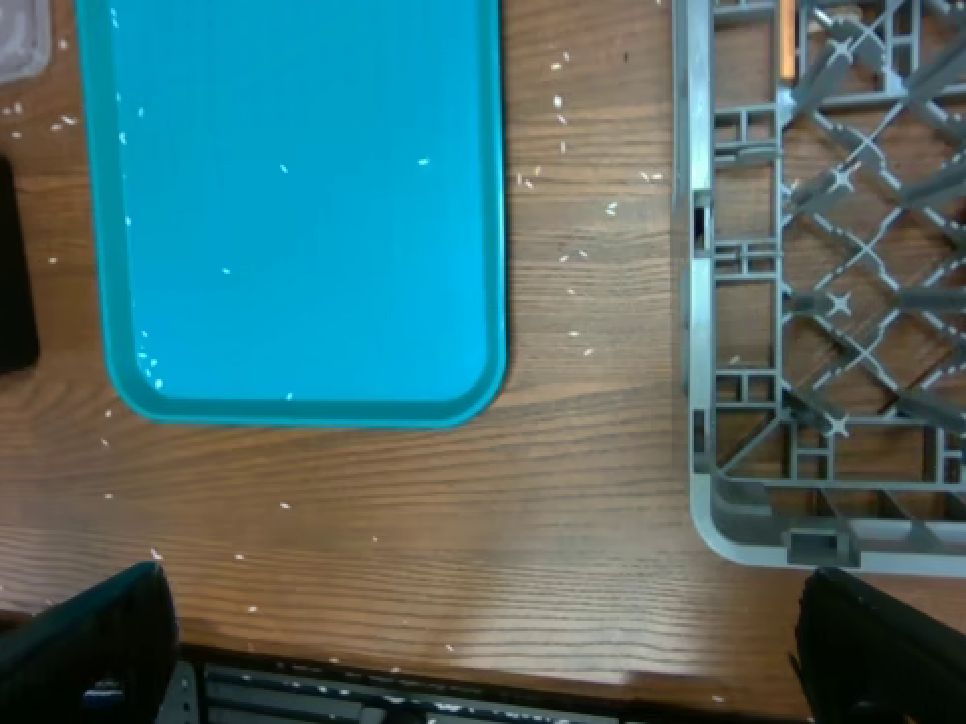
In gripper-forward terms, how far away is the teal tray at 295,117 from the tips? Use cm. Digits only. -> 39.0
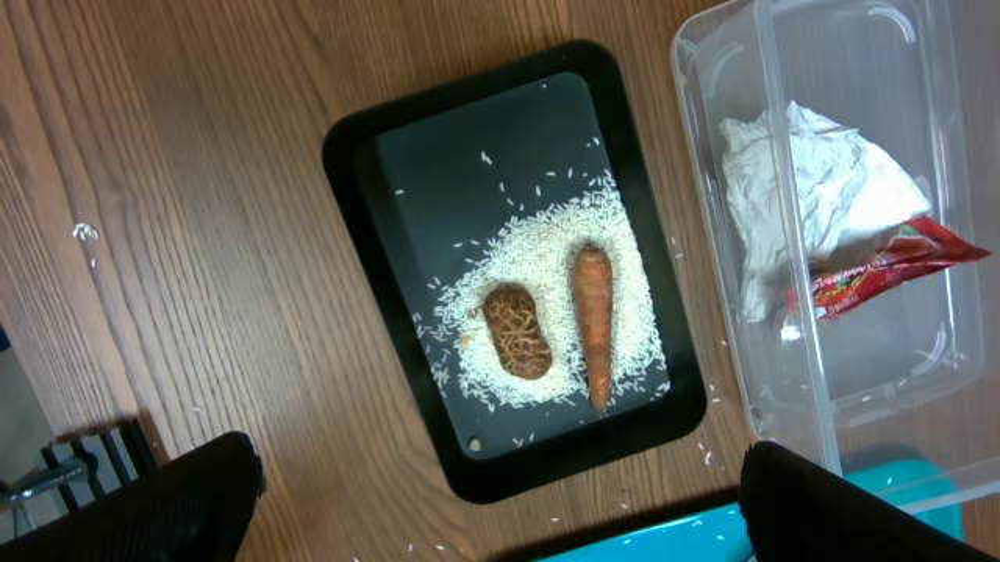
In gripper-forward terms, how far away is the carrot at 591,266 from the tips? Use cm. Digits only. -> 23.5
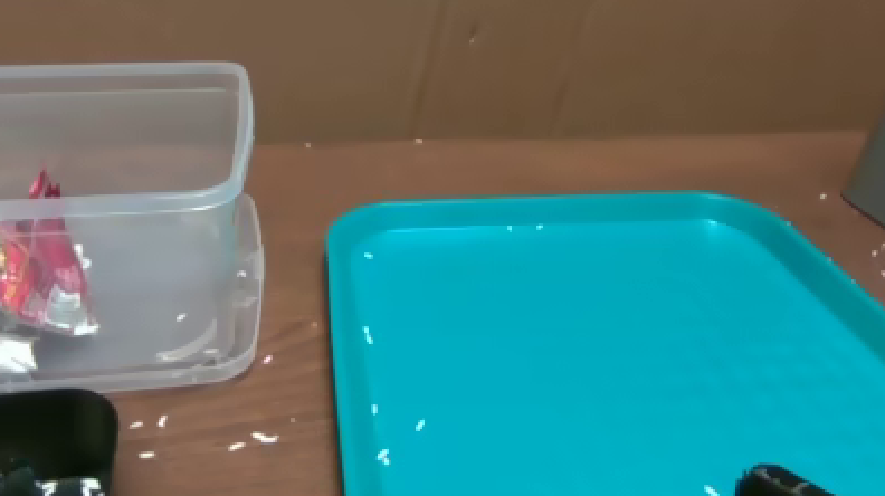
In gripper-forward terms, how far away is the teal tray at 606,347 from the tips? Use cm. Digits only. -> 25.0
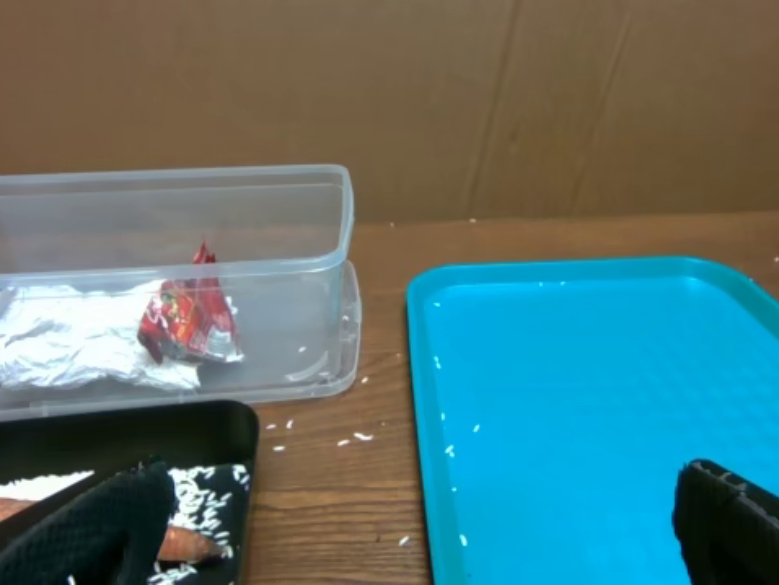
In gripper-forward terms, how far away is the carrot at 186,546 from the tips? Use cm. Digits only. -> 9.9
